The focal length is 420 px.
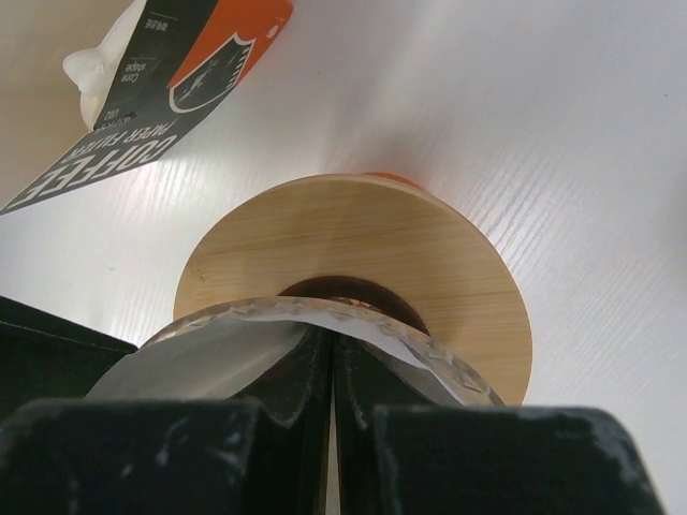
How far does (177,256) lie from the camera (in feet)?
0.973

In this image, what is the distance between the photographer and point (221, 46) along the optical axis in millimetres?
187

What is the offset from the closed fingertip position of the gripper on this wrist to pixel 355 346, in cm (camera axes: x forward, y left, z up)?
(-4.4, -0.7, -0.1)

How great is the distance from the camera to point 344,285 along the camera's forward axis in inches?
5.17

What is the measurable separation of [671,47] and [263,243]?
23.0 cm

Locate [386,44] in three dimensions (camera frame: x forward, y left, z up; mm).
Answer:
(230, -24, 119)

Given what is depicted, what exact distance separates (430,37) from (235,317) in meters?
0.201

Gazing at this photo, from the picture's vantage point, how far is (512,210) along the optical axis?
250 mm

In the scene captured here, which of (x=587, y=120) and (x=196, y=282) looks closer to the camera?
(x=196, y=282)

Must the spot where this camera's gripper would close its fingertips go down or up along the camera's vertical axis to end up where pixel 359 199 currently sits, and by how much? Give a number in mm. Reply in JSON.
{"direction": "up", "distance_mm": 38}

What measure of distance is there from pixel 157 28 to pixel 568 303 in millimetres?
261

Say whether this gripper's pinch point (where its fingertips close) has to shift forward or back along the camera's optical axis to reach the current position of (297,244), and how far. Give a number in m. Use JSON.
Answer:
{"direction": "back", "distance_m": 0.019}

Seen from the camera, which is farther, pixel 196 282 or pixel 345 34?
pixel 345 34

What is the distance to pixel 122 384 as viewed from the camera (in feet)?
0.292

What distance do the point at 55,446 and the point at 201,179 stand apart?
26.2 centimetres

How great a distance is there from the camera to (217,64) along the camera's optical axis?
0.200 meters

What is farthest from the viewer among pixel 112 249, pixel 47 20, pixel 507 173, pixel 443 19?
pixel 112 249

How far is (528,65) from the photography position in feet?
0.731

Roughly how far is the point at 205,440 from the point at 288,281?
103mm

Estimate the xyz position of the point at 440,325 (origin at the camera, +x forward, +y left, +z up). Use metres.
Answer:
(0.130, -0.030, -0.020)

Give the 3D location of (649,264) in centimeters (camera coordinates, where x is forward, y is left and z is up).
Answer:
(24.8, -18.3, -0.2)

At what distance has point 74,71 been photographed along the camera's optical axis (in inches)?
5.94

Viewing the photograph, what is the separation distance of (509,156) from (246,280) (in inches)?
6.94

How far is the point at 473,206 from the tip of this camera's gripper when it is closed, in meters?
0.142

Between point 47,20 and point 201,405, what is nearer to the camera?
point 201,405

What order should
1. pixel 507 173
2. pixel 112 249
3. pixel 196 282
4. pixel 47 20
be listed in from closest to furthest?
pixel 196 282 < pixel 47 20 < pixel 507 173 < pixel 112 249

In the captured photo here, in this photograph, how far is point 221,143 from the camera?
264 millimetres
